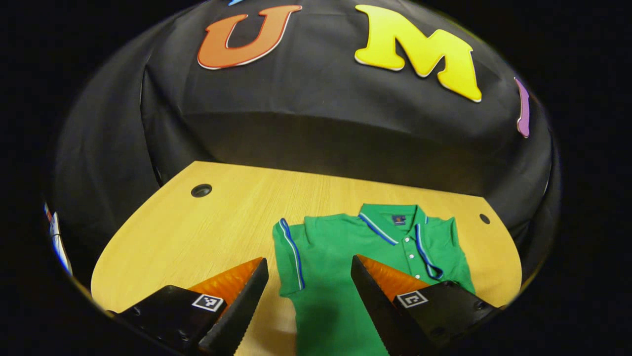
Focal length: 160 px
> So how far away from us is pixel column 316, row 174 in this picture (centimeters)? Answer in a sentence.
Pixel column 316, row 174 sits about 38.5 centimetres away.
> Is pixel column 433, row 236 farther from the camera than pixel column 433, row 202, or is it the other way around? Answer in a sentence.
Pixel column 433, row 202 is further away.
> What depth would a depth sensor at the camera report for pixel column 320, row 132 (centimeters)? Tell me briefly.
31.1 centimetres.
> Depth of pixel column 260, row 165 from the viewer (centimeters)? Answer in a sentence.
I'd say 38.2 centimetres.
